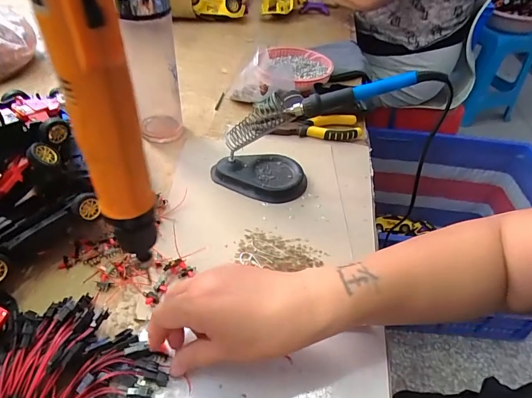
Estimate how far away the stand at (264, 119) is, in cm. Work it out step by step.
Edge pixels: (279, 90), (279, 203)
Real span: about 13.7 cm
Span in pixels = 203 - 90 = 113 px
Focal length: about 370 px
Distance = focal length * real span / span in pixels = 370 * 13.7 / 113 = 44.9 cm
